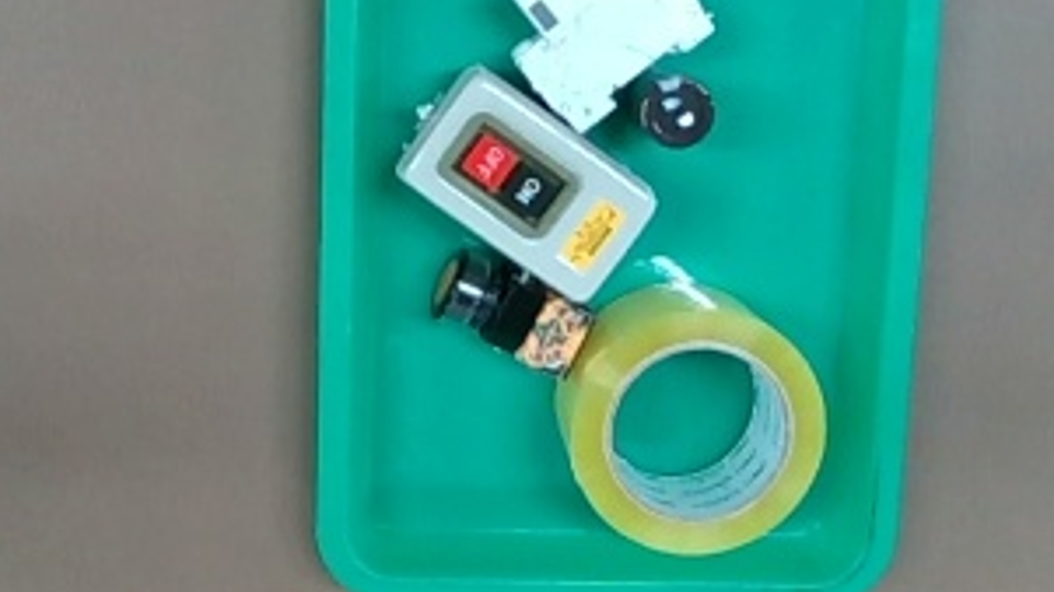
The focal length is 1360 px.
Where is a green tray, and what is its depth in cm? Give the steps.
Pixel: (453, 502)
Edges: (322, 229), (917, 247)
Apparent size = sqrt((917 - 322)^2 + (247 - 229)^2) = 595 px
True size ≈ 26.2 cm
Distance = focal length * true size / apparent size = 1360 * 26.2 / 595 = 59.9 cm
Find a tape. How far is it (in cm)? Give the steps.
Pixel: (716, 506)
Edges: (581, 352), (800, 498)
Apparent size = sqrt((800 - 581)^2 + (498 - 352)^2) = 263 px
True size ≈ 11.5 cm
Distance = focal length * true size / apparent size = 1360 * 11.5 / 263 = 59.5 cm
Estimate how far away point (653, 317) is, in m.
0.589
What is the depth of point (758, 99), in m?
0.611
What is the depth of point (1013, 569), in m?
0.642
